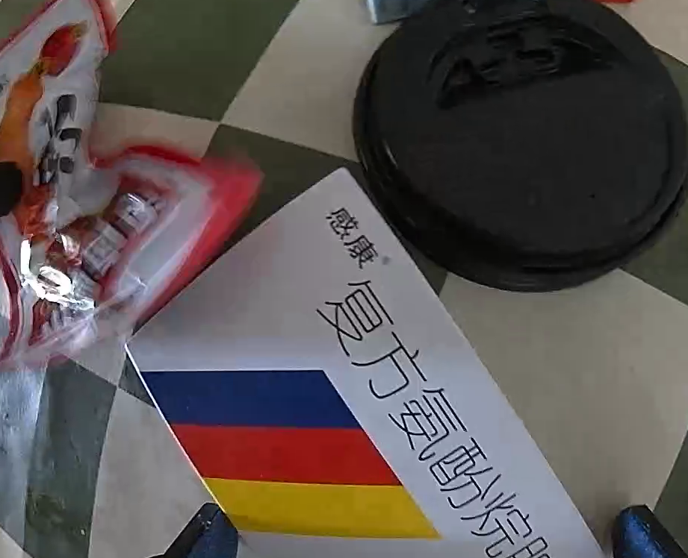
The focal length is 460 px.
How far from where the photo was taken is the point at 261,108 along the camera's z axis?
135 millimetres

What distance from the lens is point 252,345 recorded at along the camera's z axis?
0.119 m

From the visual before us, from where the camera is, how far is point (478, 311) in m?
0.113

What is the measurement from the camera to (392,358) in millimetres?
112

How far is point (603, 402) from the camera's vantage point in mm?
104

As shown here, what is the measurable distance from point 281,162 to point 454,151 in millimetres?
49

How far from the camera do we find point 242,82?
139mm

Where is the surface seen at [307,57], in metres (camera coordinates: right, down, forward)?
(-0.014, -0.072, 0.136)

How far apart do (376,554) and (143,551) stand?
0.255 ft

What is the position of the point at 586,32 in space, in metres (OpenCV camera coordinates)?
(0.066, -0.079, 0.110)

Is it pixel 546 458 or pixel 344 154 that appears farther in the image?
pixel 344 154

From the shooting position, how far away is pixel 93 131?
0.489 feet

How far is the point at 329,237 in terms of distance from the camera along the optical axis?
0.395 ft

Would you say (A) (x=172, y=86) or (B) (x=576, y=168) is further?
(A) (x=172, y=86)

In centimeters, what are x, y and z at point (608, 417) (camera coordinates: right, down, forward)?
(7.0, 3.5, 10.3)

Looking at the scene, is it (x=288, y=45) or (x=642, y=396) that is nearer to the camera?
(x=642, y=396)

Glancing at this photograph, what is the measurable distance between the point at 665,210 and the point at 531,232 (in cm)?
4.2

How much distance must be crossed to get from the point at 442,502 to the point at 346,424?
0.104ft

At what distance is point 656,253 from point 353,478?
0.104m

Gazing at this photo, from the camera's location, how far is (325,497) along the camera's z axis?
10.9 centimetres

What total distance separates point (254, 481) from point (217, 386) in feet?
0.089
